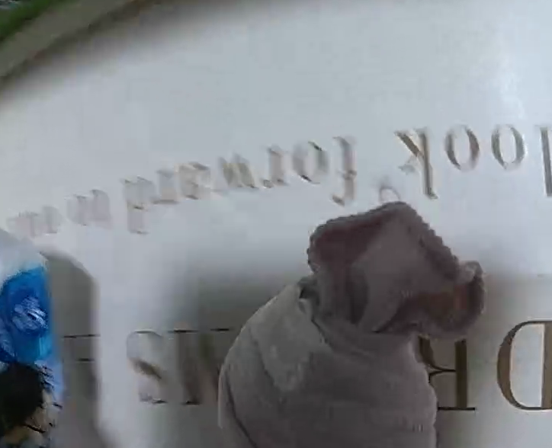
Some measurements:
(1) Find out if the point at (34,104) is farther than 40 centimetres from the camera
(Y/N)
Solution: N
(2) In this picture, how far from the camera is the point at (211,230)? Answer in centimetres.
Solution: That's 16.0 centimetres.
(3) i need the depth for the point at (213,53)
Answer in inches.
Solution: It's roughly 6.2 inches from the lens.
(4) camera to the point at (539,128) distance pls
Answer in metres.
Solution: It's about 0.119 metres away.
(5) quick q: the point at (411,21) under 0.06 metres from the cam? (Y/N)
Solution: N
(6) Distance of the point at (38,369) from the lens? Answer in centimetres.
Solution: About 15.1 centimetres.
